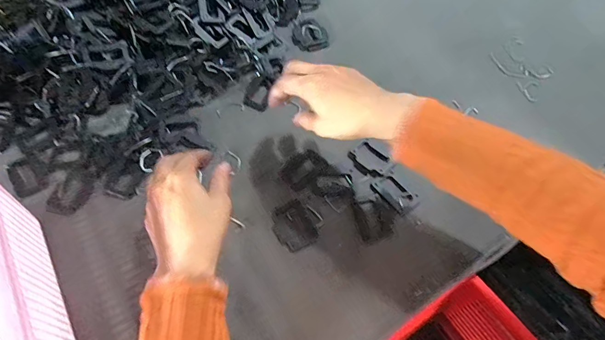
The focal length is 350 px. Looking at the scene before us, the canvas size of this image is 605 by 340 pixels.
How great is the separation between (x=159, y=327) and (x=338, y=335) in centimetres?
17.0

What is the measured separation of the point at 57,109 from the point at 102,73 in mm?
72

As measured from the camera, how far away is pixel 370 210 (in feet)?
1.28

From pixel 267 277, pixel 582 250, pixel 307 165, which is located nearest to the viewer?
pixel 582 250

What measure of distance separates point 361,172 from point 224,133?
0.580 feet

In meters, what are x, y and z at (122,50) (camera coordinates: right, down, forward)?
(-0.237, -0.158, 0.466)

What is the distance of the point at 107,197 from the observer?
398mm

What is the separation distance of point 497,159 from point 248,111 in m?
0.29

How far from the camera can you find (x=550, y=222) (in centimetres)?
25.9

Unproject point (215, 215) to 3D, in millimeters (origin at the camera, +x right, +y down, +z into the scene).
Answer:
(-72, 38, 294)

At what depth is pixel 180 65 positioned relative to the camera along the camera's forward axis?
463mm

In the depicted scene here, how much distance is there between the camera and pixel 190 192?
0.955ft

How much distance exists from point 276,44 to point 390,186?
0.26 meters

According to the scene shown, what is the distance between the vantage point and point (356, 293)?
35.1cm

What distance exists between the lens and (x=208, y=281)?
0.27 m

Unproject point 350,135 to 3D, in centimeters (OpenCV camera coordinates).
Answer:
(4.4, -3.2, 32.3)

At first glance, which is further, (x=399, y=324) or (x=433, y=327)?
(x=433, y=327)

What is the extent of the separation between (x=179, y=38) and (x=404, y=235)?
14.86 inches

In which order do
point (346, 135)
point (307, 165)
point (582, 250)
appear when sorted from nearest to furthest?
point (582, 250)
point (346, 135)
point (307, 165)

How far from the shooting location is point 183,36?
0.47 meters

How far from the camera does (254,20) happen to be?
0.51 metres

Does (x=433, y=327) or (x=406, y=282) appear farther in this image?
(x=433, y=327)
